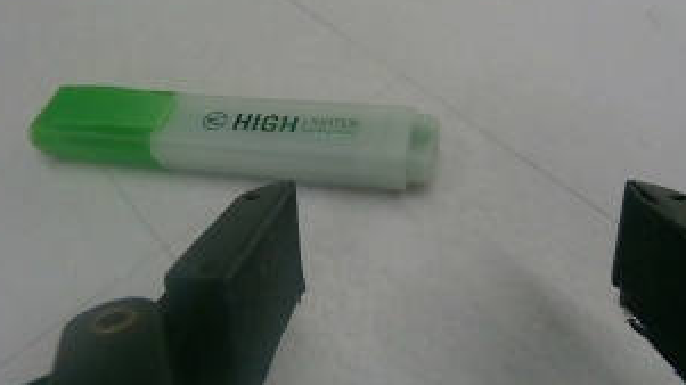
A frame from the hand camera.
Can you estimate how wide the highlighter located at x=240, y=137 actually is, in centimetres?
Something like 2.3 cm.
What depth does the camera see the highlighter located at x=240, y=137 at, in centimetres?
The camera is 14.3 cm from the highlighter located at x=240, y=137.
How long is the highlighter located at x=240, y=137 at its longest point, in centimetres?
My estimate is 12.3 cm.
